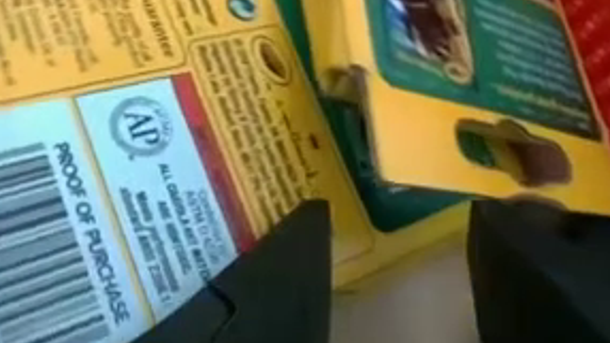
is the camera less than 0.034 m away from the spot at <530, 333>
Answer: No
please estimate depth for the spot at <133, 243>
[meters]
Answer: 0.100 m
The spot at <13, 50> — depth (meters)?
Answer: 0.101 m
please estimate depth for the spot at <201, 222>
[meters]
Answer: 0.105 m
